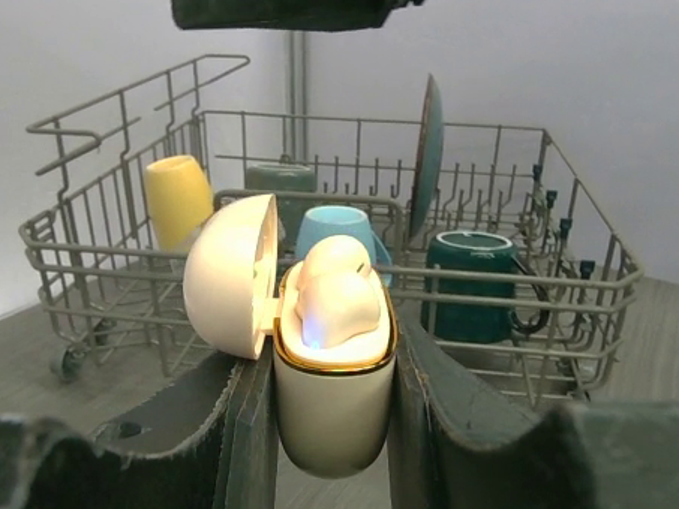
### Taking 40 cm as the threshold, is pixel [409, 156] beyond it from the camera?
yes

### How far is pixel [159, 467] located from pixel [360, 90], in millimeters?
968 mm

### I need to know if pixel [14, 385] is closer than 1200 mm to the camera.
yes

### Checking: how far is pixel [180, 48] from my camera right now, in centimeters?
80.3 cm

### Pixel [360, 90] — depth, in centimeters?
95.8 cm

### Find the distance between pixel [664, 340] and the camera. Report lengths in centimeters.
62.0 cm

